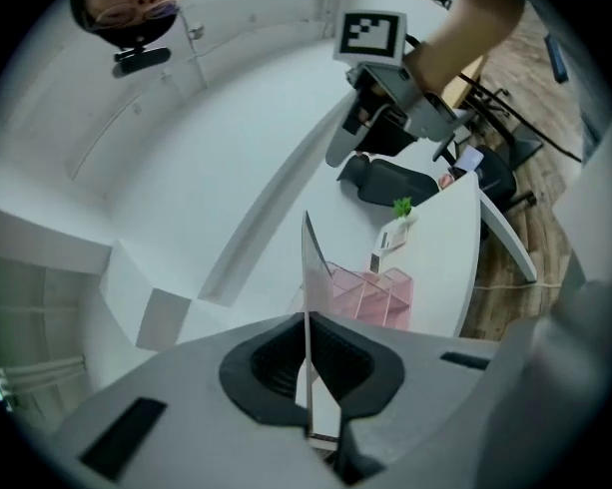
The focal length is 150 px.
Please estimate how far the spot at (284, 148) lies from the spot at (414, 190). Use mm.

919 millimetres.

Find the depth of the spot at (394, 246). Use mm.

597 millimetres.

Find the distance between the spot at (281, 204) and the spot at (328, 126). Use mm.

893 millimetres.

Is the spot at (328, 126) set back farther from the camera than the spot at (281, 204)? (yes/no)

Yes.

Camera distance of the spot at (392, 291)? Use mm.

387 millimetres.

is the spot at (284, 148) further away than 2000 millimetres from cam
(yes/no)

No.

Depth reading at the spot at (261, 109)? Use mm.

968 millimetres.

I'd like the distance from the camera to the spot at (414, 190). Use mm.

859 millimetres.

